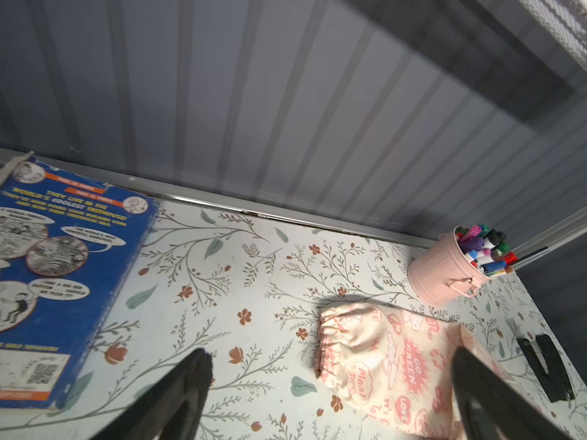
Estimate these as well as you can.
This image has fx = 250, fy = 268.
[request] left/right distance from the fingertips to the book located at (x=52, y=275)
[reply] To be in line with the book located at (x=52, y=275), the fingertips should slide 24.0 cm to the left.
[request] How far in front of the tool tip does the book located at (x=52, y=275) sit along the gripper's axis, ignoring sideways offset?
[reply] Along the tool axis, the book located at (x=52, y=275) sits beyond the tool tip by 10.9 cm.
